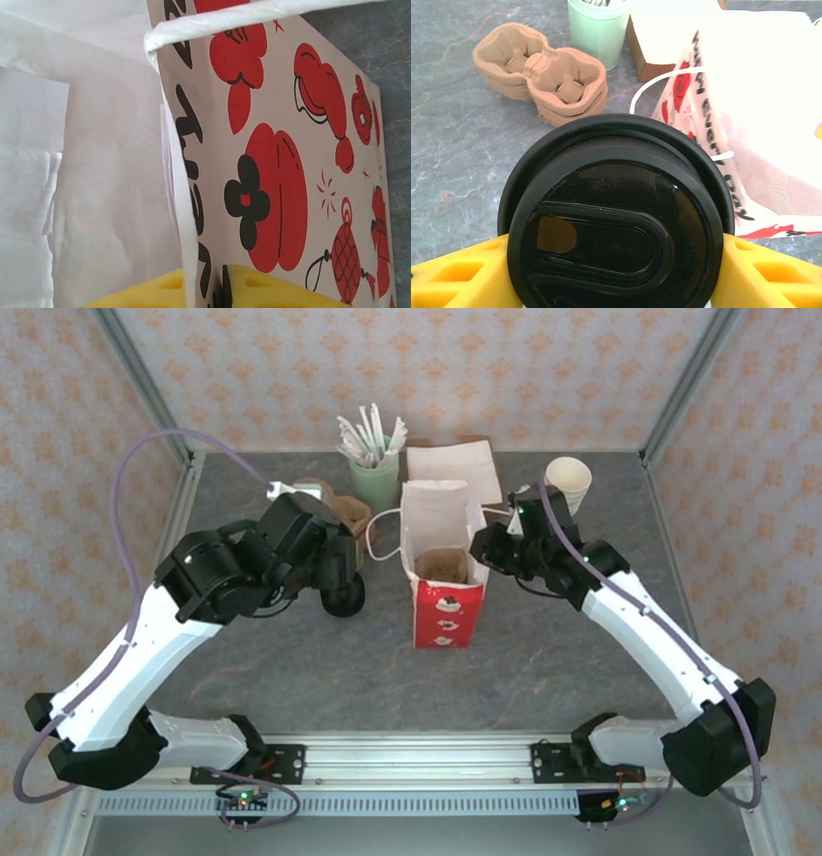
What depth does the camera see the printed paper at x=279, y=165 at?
Looks like 126 mm.

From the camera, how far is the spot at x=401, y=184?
The camera is 266 mm from the spot at x=401, y=184.

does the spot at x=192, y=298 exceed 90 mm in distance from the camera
no

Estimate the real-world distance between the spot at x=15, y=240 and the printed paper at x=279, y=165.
Looks like 133 mm.

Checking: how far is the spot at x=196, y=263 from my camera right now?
I'd estimate 69 mm.

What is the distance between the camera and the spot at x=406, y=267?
Looks like 257 mm.

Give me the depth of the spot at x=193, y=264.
About 68 mm from the camera.

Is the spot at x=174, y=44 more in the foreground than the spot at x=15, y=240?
yes

